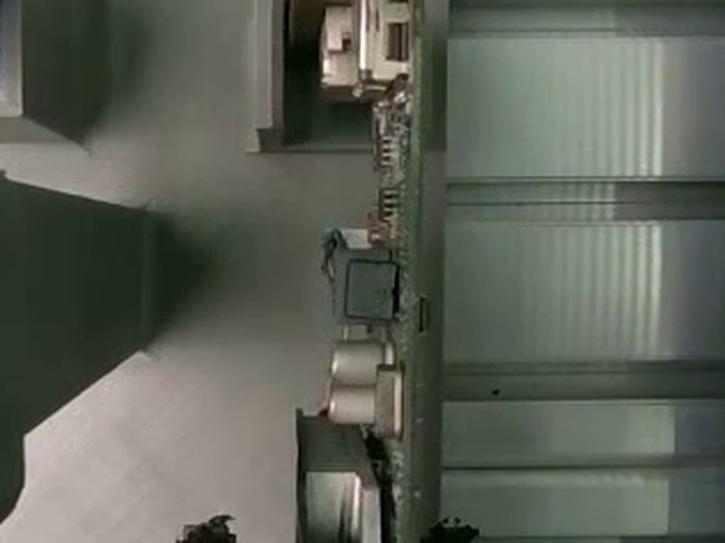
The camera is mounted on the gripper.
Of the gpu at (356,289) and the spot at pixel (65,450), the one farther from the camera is the spot at pixel (65,450).
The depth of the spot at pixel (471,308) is 20.1 cm.
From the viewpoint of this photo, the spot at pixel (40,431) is 19.1 cm away.
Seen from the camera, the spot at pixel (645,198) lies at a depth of 20.2 cm.
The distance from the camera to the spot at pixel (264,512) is 19.6 cm.
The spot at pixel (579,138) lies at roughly 20.0 cm from the camera.
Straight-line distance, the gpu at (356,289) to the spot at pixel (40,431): 10.2 cm.
